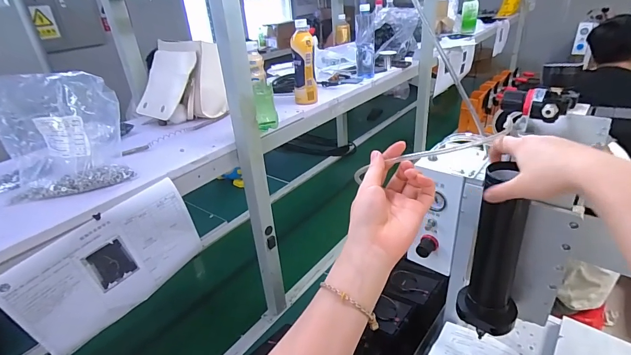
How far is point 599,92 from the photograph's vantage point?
193.2 centimetres

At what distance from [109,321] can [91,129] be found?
0.36m

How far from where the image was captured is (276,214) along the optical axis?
175.3cm

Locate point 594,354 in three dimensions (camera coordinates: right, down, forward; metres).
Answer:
(0.521, 0.330, 0.649)

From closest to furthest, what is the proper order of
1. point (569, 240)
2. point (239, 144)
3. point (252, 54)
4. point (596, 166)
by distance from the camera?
point (596, 166)
point (569, 240)
point (239, 144)
point (252, 54)

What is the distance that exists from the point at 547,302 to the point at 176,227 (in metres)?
0.64

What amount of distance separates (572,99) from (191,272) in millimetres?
1280

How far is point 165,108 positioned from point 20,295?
0.51 meters

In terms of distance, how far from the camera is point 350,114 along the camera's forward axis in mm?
2515

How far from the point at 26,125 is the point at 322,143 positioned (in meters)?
1.55

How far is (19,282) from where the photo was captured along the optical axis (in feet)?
1.70

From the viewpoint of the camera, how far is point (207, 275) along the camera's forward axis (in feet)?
4.64

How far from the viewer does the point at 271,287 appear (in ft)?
3.19

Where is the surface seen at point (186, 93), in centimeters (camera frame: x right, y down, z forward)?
(-33.4, -21.7, 90.4)

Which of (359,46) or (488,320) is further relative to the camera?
(359,46)

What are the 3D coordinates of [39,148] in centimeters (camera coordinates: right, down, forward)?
(-49.8, -5.3, 62.8)

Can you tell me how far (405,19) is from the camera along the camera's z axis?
5.010 ft

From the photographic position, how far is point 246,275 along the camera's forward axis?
1.34 meters

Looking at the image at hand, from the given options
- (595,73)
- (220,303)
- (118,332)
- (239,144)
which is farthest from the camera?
(595,73)

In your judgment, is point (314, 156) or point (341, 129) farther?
point (314, 156)

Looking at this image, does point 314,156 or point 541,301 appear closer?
point 541,301

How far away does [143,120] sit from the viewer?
3.166ft

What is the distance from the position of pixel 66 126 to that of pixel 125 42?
17.82 inches
